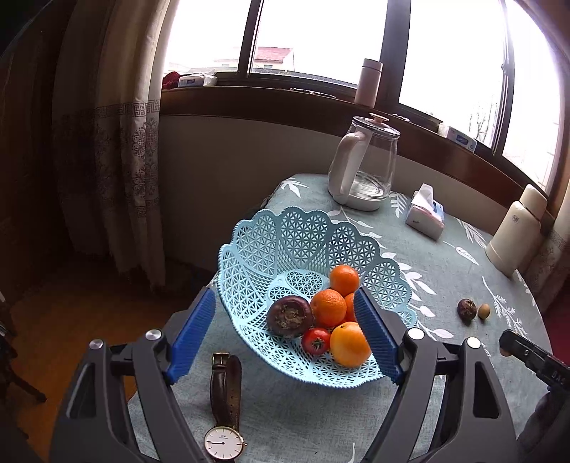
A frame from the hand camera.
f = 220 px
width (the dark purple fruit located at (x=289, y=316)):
0.044 m
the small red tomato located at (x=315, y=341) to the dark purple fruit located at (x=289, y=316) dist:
0.033 m
